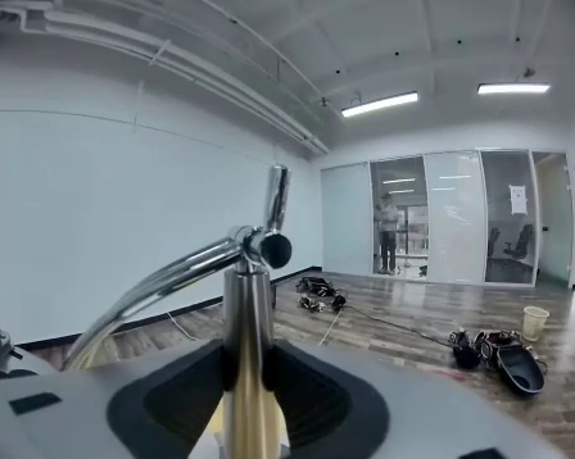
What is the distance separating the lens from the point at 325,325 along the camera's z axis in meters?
1.904

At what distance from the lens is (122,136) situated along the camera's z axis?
4.872ft

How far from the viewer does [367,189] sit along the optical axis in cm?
423.6

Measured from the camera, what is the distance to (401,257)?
152.55 inches

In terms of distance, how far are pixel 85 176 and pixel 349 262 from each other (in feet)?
15.705

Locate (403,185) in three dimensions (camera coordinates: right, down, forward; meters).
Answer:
(2.418, -0.926, 3.859)

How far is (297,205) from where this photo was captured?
4.212 meters

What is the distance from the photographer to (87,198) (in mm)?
1214

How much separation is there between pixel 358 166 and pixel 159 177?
157.23 inches

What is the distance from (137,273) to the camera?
160.2 centimetres

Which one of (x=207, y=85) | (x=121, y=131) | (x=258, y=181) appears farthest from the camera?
(x=258, y=181)

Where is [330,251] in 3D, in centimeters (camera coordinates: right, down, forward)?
(103.7, 52.7, 467.3)

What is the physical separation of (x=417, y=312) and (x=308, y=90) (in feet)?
13.921

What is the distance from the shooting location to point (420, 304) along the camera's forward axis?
2.392 metres

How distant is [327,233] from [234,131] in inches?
120.89

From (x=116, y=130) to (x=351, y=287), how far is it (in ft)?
13.163

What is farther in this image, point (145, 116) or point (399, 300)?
point (399, 300)

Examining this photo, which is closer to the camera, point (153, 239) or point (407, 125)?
point (153, 239)

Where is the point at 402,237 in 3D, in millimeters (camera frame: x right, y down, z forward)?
(2387, 139, 3878)

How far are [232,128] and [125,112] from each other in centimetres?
160.9

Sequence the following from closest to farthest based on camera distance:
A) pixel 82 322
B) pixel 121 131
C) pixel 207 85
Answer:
pixel 82 322, pixel 121 131, pixel 207 85

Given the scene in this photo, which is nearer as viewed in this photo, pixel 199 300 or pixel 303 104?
pixel 199 300

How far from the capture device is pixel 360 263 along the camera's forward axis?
4.299 meters
